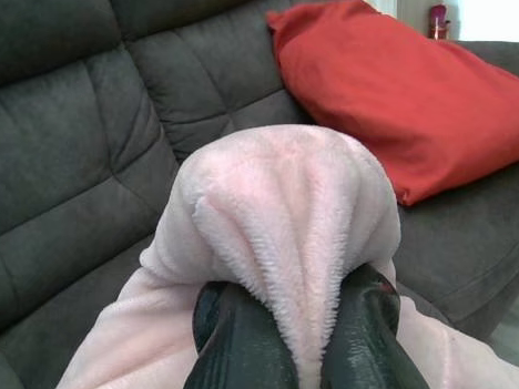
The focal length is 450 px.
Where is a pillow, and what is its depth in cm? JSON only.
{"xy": [445, 118], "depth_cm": 77.9}
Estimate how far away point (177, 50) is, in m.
0.865
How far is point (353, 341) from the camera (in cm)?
6.2
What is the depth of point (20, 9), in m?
0.676
